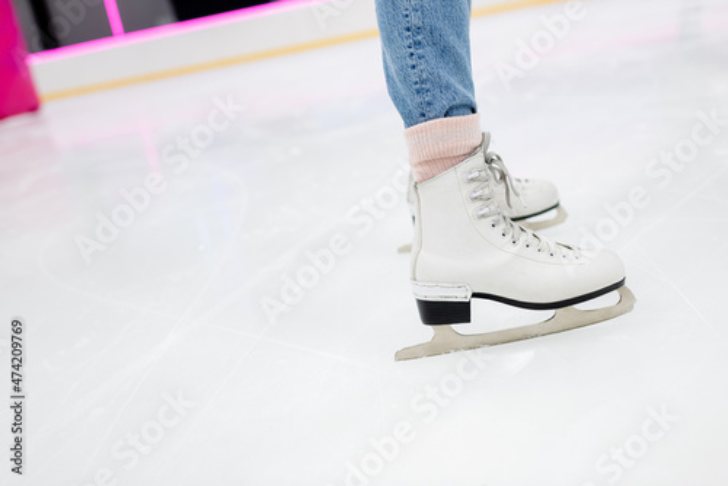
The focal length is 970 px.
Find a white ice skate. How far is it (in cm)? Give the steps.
Location: (495, 262)
Endpoints: (417, 221), (626, 312)
Span in pixels = √((626 - 417)² + (312 - 221)²) = 228 px
Physical span ≈ 26.6 cm
Depth = focal length · physical span / span in pixels = 970 · 26.6 / 228 = 113.2 cm
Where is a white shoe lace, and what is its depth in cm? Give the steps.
Location: (503, 218)
Endpoints: (473, 169), (564, 258)
Span in pixels = √((564 - 473)² + (258 - 169)²) = 127 px
Physical span ≈ 14.9 cm
Depth = focal length · physical span / span in pixels = 970 · 14.9 / 127 = 113.8 cm
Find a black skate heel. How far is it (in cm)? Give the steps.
Location: (443, 312)
Endpoints: (417, 307), (469, 313)
Span in pixels = √((469 - 417)² + (313 - 307)²) = 52 px
Physical span ≈ 6.2 cm
Depth = focal length · physical span / span in pixels = 970 · 6.2 / 52 = 115.7 cm
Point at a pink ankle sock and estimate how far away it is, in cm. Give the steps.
Location: (441, 144)
Endpoints: (409, 162), (479, 122)
Span in pixels = √((479 - 409)² + (162 - 122)²) = 81 px
Physical span ≈ 8.9 cm
Depth = focal length · physical span / span in pixels = 970 · 8.9 / 81 = 106.6 cm
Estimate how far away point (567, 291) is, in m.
1.13
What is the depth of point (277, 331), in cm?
125.8
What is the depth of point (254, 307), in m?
1.33
